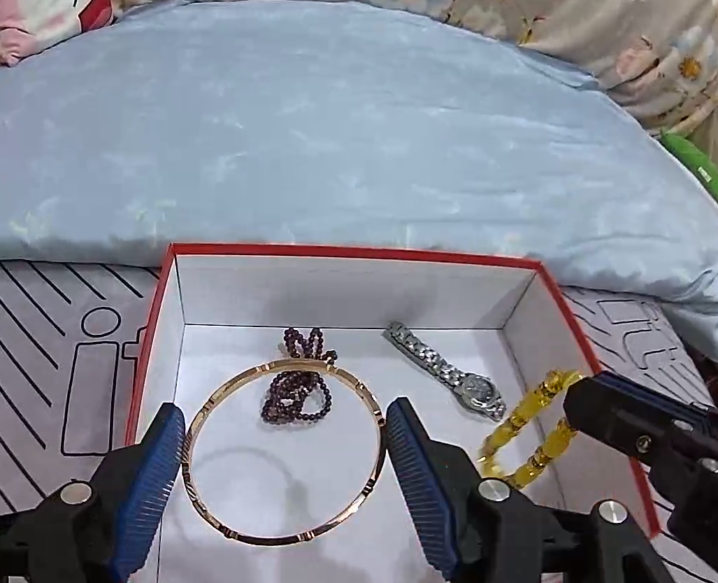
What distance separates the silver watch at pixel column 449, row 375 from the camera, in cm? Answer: 26.1 cm.
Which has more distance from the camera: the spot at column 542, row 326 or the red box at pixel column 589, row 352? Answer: The spot at column 542, row 326.
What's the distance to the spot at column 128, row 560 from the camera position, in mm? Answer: 60 mm.
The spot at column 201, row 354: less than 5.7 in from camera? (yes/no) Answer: No.
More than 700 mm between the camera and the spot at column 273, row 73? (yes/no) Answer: No.
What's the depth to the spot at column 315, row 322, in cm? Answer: 26.4 cm.
